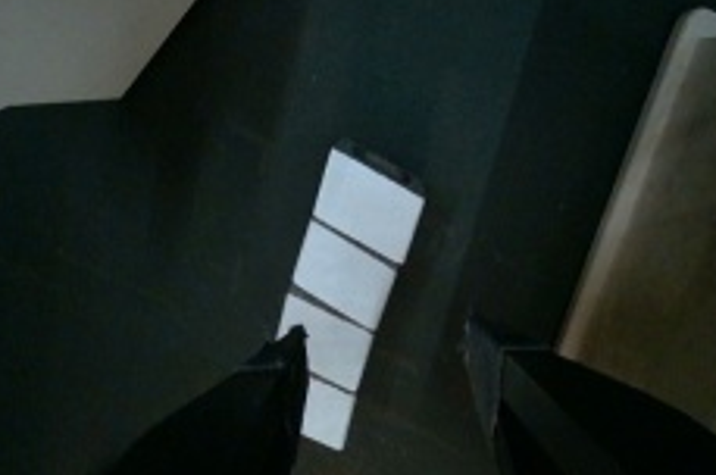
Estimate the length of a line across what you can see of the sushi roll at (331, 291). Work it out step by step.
Actual span ≈ 3.5 cm
Edges: (296, 280), (382, 309)
Span in pixels = √((382 - 296)² + (309 - 280)²) = 91 px
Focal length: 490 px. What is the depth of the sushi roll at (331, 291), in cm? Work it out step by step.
Depth = focal length · actual span / span in pixels = 490 · 3.5 / 91 = 18.8 cm
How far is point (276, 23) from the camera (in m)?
0.21
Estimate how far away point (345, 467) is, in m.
0.26
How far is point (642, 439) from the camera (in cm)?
8.0
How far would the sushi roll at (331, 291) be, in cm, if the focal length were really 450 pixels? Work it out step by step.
Depth = focal length · actual span / span in pixels = 450 · 3.5 / 91 = 17.3 cm
